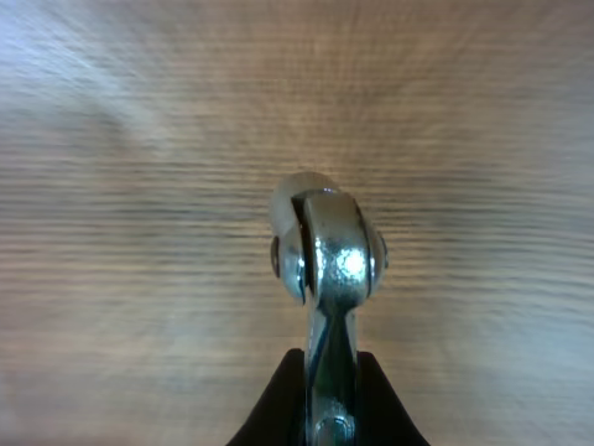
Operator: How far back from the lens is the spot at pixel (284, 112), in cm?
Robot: 10.0
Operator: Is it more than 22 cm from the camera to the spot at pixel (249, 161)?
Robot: no
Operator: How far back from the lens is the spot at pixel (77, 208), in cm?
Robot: 11.4
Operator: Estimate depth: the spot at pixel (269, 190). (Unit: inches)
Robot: 4.2
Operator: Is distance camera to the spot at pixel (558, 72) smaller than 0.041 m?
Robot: no
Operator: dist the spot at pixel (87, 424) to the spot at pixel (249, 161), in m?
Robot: 0.108
